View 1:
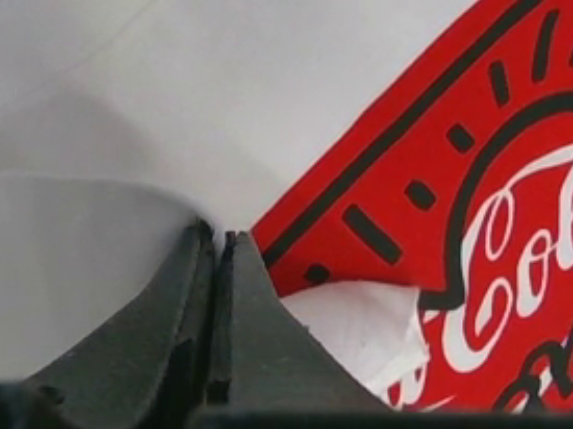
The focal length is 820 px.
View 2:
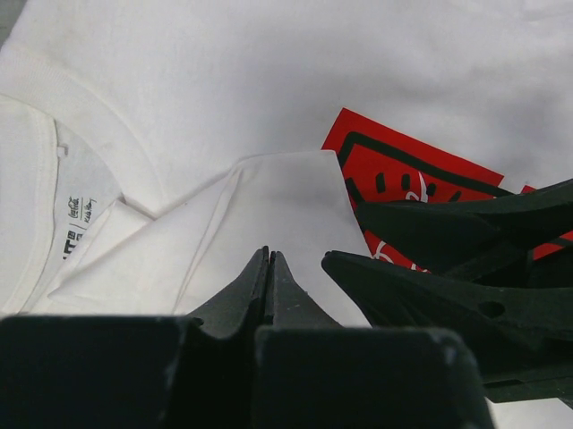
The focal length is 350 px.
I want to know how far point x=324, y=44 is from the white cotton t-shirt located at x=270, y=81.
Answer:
4 centimeters
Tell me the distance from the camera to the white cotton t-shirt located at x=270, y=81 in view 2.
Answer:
20 centimeters
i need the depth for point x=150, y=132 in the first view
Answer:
20 centimeters
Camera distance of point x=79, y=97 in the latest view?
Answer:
18 centimeters
